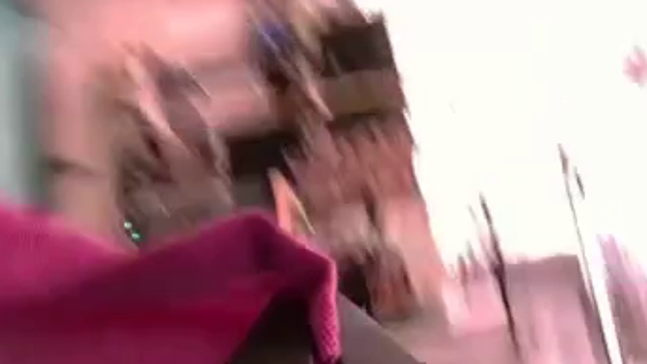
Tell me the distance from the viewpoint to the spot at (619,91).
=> 10.3 feet.
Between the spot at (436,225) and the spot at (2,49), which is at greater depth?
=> The spot at (436,225).
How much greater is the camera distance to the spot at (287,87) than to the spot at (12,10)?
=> 9.0 feet.
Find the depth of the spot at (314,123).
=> 10.9 feet.
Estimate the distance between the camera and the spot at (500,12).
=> 10.7 feet.
